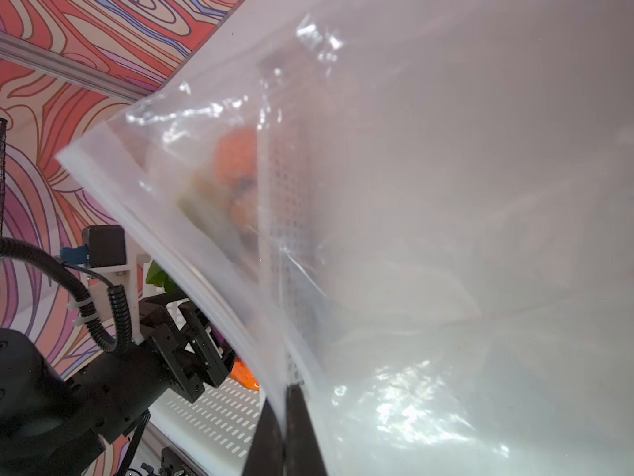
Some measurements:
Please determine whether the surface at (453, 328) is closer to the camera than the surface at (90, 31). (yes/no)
yes
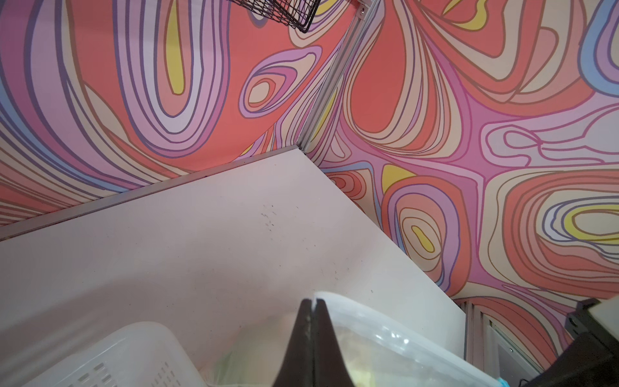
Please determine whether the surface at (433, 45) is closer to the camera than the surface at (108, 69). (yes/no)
no
